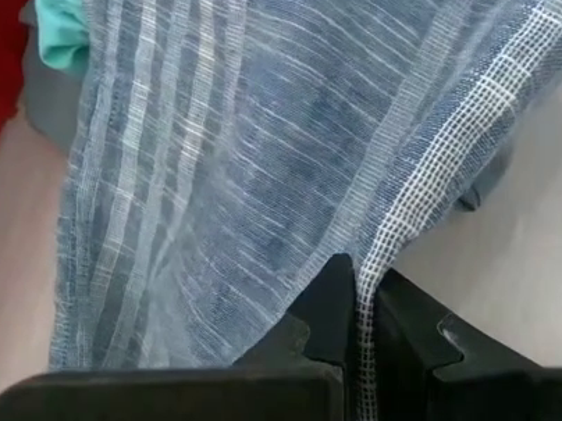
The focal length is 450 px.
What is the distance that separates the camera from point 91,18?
186 millimetres

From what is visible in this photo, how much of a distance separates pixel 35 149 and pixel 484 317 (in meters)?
0.30

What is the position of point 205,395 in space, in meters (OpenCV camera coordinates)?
(-0.006, 0.015, 0.036)

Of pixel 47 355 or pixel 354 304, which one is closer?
pixel 354 304

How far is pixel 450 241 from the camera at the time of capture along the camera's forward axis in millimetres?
205

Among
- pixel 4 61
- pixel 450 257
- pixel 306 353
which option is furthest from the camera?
pixel 4 61

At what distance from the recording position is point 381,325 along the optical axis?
7.9 centimetres

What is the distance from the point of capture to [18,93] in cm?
33.6

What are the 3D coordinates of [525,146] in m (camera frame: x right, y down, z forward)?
(0.117, -0.031, 0.206)

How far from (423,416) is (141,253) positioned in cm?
13.8

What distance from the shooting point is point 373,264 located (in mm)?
89

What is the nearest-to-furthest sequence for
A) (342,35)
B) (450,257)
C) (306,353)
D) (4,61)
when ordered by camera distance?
(306,353)
(342,35)
(450,257)
(4,61)

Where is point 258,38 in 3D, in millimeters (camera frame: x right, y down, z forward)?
(-7, -57, 149)

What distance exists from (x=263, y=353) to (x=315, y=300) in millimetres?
20

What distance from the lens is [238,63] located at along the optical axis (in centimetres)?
15.5

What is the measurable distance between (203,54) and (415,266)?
0.13 metres

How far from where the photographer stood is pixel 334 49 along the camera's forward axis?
137 mm

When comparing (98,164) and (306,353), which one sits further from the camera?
(98,164)

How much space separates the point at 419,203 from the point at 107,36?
0.15 m

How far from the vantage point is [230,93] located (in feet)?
0.51

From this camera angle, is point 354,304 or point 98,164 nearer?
point 354,304

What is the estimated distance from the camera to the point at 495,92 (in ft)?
0.28

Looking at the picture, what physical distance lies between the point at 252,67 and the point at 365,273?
90 millimetres
